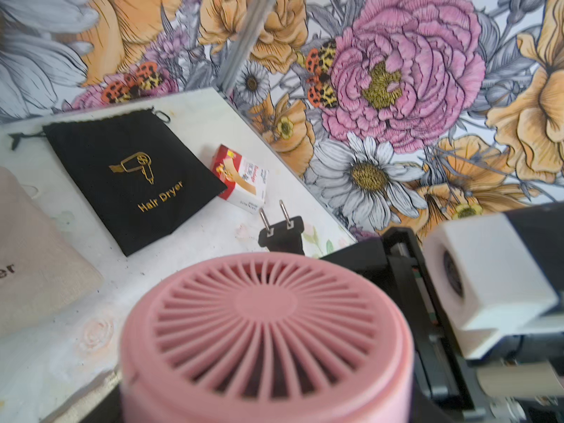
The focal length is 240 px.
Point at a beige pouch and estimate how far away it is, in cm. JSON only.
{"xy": [11, 270], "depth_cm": 24.6}
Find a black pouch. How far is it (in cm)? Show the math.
Pixel: (142, 179)
Endpoints: (105, 119), (179, 226)
Apparent span = √((179 − 105)² + (226 − 119)²) = 130 px
Physical span ≈ 23.9 cm
Depth = focal length × physical span ÷ apparent span = 240 × 23.9 ÷ 130 = 44.1 cm
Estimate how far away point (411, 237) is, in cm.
17.1
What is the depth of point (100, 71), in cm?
45.4
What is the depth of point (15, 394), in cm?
24.6
